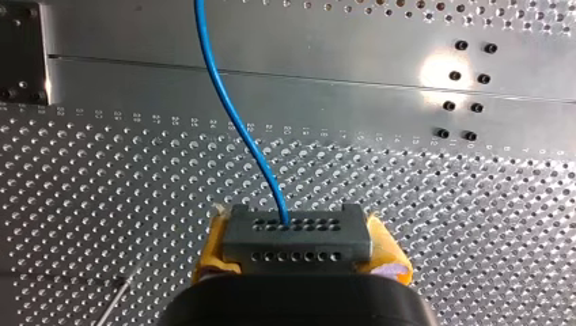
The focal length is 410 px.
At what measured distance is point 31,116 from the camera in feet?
1.421

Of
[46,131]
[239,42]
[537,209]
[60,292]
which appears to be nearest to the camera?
[239,42]

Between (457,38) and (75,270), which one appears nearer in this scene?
(457,38)

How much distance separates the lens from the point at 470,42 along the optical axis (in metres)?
0.413

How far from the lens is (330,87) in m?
0.426

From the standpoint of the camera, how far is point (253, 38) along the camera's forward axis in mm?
410

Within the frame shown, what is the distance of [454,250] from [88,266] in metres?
0.436

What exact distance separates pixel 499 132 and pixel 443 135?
60 mm

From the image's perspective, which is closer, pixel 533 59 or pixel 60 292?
pixel 533 59

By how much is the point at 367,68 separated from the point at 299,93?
7.4cm

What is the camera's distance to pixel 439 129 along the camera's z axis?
44.0cm

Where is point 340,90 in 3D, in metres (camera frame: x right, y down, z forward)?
(0.053, -0.088, 0.427)

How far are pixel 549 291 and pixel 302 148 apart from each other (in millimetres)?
355

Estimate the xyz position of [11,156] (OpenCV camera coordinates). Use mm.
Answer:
(-303, -19, 447)

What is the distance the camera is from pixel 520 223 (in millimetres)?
476

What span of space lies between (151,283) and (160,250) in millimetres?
47

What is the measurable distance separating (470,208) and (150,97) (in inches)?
14.74

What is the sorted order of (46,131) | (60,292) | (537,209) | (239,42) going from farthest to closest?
(60,292), (537,209), (46,131), (239,42)

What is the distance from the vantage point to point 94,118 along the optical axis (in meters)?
0.435

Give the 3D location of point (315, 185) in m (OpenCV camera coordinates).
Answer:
(0.029, 0.012, 0.459)

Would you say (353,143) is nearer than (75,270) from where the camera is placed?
Yes

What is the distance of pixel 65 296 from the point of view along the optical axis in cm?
50.1

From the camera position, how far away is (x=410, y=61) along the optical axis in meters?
0.418
